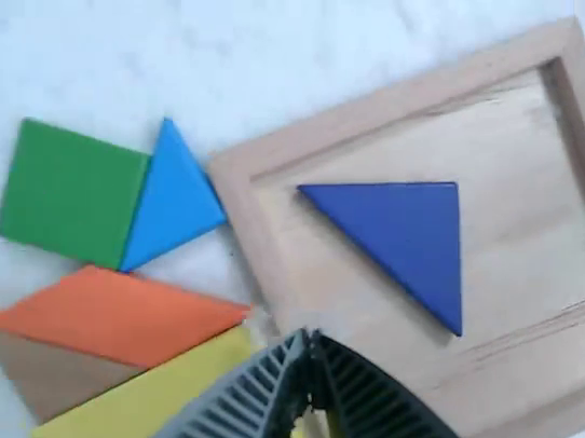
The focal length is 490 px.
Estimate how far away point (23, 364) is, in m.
0.142
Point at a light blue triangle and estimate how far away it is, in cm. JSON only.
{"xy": [175, 200], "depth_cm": 14.1}
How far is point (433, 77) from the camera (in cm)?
15.2
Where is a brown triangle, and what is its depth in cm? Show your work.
Location: (45, 372)
Opposite edges: (48, 420), (67, 349)
Size in the image = sqrt((67 - 48)**2 + (420 - 349)**2) = 73 px
Physical size ~ 2.3 cm
Distance from the camera = focal length * physical size / size in the image = 490 * 2.3 / 73 = 15.4 cm
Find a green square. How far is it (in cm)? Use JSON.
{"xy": [68, 189], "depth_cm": 13.9}
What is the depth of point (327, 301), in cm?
15.4
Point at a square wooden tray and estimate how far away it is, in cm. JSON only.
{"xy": [402, 103], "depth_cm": 15.2}
